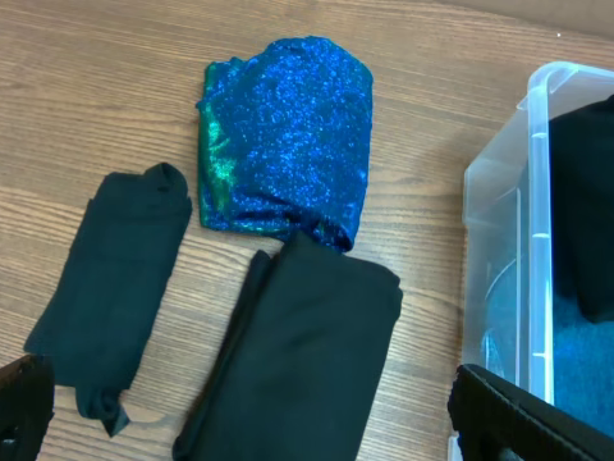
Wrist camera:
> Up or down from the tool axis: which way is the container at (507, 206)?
Down.
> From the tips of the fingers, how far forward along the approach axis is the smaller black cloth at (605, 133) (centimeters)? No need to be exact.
25 cm.
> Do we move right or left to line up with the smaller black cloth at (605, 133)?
Right.
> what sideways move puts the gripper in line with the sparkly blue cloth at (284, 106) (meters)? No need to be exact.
Right 0.03 m.
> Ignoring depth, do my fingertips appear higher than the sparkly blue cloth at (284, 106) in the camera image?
Nope.
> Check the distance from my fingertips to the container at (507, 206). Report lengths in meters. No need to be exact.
0.33 m.
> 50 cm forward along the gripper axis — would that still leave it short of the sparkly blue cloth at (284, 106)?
Nope.
